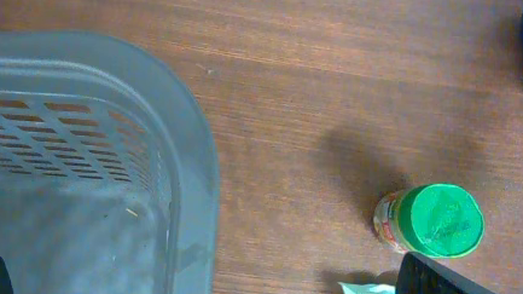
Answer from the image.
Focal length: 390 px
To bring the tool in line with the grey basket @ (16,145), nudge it left.
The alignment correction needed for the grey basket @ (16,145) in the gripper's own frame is 6.0 inches left and 2.7 inches down.
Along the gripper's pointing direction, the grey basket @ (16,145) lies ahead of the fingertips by 8.1 inches.
